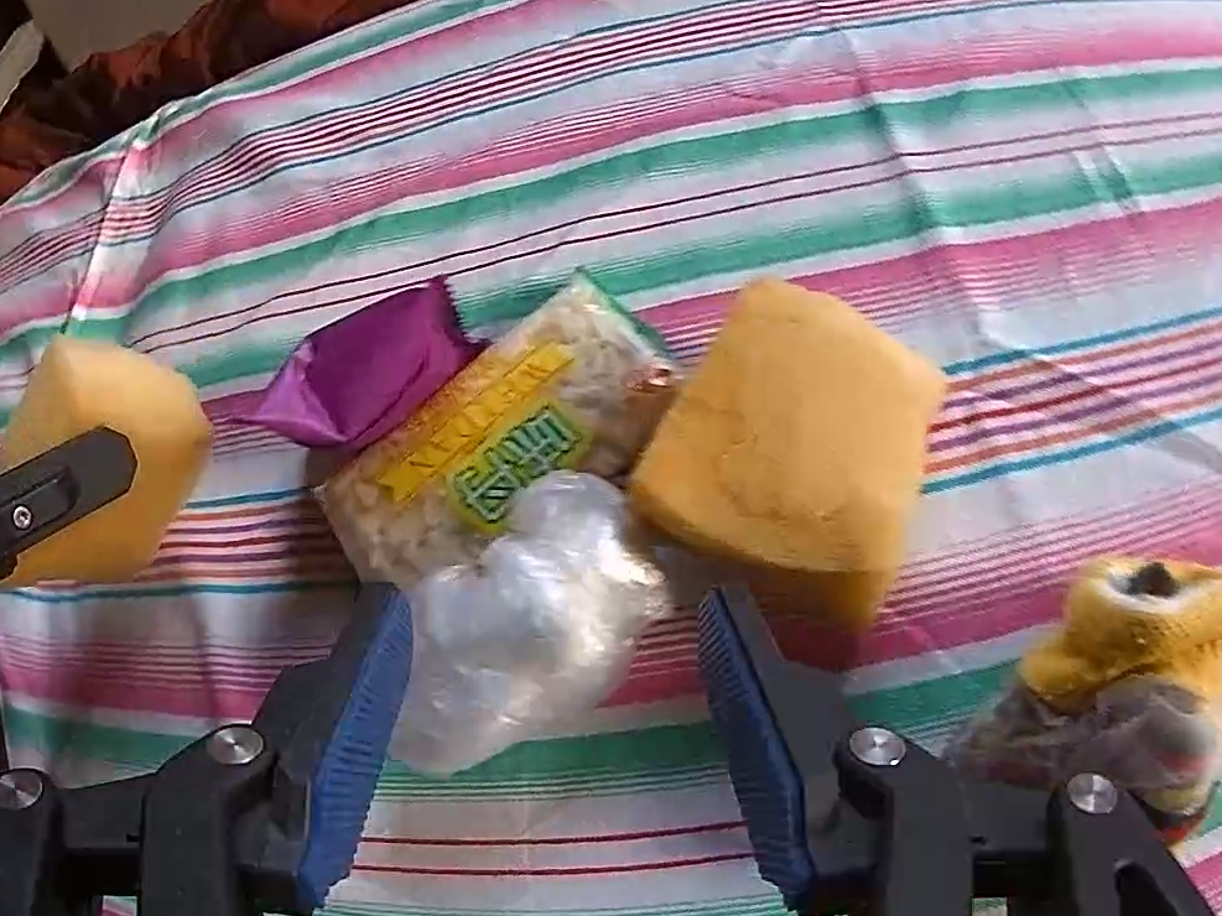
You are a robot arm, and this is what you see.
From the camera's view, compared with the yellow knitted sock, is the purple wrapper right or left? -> Left
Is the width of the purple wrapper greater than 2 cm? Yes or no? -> Yes
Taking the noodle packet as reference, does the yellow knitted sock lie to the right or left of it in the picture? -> Right
